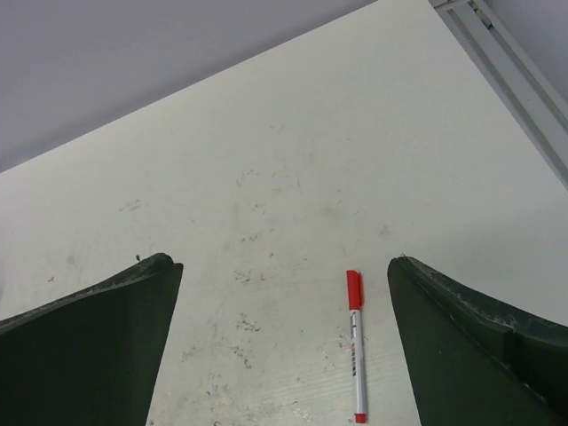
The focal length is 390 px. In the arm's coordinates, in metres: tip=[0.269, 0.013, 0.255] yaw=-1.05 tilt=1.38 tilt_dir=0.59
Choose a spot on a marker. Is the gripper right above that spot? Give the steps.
Marker: at (356, 343)
Spot straight below the gripper: (379, 354)
Gap right in the image: about -0.021 m
Gap up in the image: about 0.011 m
Image right, in the arm's axes = (cos(yaw), sin(yaw)) = (cos(-1.05), sin(-1.05)) = (0.498, -0.867)
Image up, in the arm's axes = (-sin(yaw), cos(yaw)) = (0.867, 0.498)
Move = gap right * image right + gap up * image up = -0.021 * (0.498, -0.867) + 0.011 * (0.867, 0.498) = (-0.001, 0.024) m
Target = tip + move = (0.269, 0.013) + (-0.001, 0.024) = (0.268, 0.037) m
Distance to move = sqrt((-0.001)^2 + 0.024^2) = 0.024 m
Lined up (within 0.02 m)? 0.024 >= 0.02, so no
